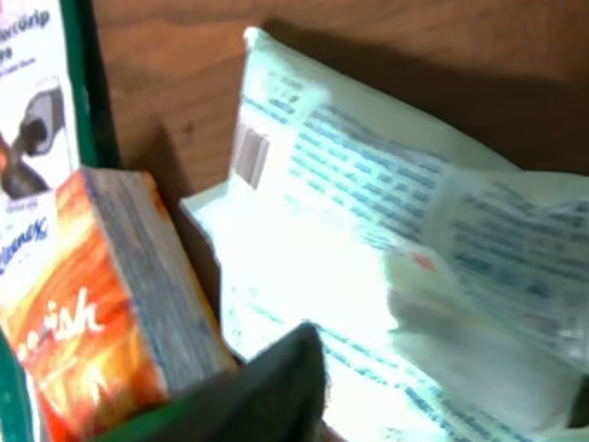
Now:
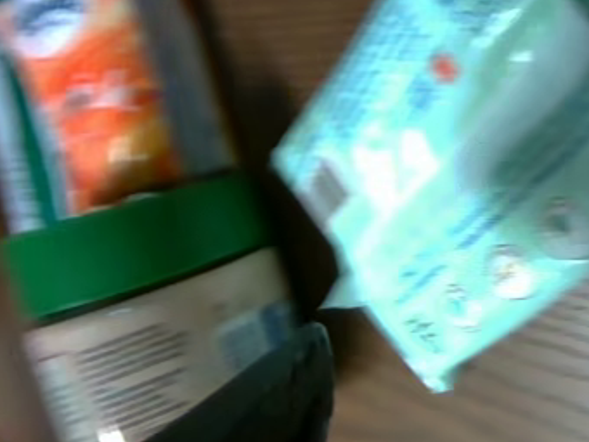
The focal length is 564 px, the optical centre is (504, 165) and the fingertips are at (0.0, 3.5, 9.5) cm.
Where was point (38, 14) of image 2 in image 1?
[10, 256]
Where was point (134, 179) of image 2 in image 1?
[111, 409]
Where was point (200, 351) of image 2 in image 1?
out of view
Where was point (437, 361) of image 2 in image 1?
out of view
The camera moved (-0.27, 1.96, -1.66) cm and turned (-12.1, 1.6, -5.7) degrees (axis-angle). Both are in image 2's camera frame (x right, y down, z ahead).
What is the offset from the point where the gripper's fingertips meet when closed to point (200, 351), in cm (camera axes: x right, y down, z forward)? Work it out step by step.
Match in image 1: out of view, so can't triangulate
Depth by eye ≈ 14.8 cm
Right of the camera = (x - centre x) * depth / focal length = (200 - 504) * 14.8 / 564 = -8.0 cm
Down from the camera = (y - centre y) * depth / focal length = (351 - 165) * 14.8 / 564 = 4.9 cm
From the fingertips = (right, down, depth) - fingertips = (-8.0, 4.9, 14.8) - (0.0, 3.5, 9.5) = (-8.0, 1.4, 5.3) cm
Between the fingers? no
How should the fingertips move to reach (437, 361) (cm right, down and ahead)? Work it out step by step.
Match in image 1: out of view, so can't triangulate
Depth by eye ≈ 13.7 cm
Right of the camera = (x - centre x) * depth / focal length = (437 - 504) * 13.7 / 564 = -1.6 cm
Down from the camera = (y - centre y) * depth / focal length = (361 - 165) * 13.7 / 564 = 4.8 cm
From the fingertips = (right, down, depth) - fingertips = (-1.6, 4.8, 13.7) - (0.0, 3.5, 9.5) = (-1.6, 1.3, 4.2) cm
Between the fingers? no
